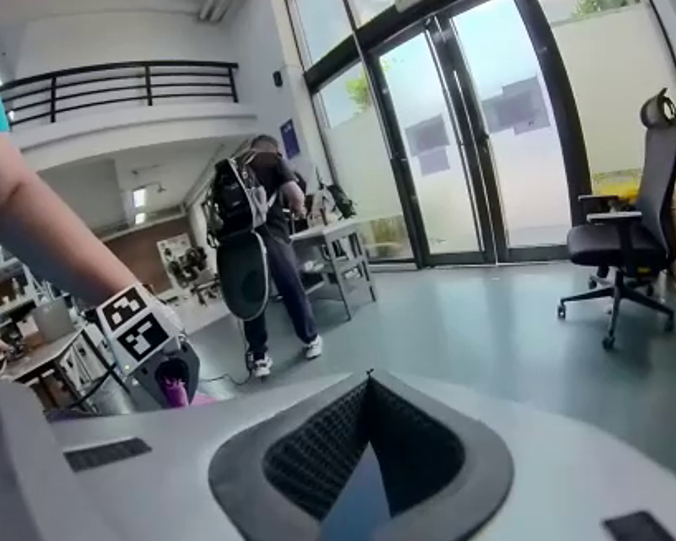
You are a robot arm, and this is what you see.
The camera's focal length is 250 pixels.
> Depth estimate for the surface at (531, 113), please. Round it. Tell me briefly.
It's about 1.4 m away.
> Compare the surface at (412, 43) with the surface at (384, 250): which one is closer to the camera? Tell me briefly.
The surface at (412, 43), by the look of it.
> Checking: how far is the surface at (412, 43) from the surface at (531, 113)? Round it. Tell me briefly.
About 1.3 m.
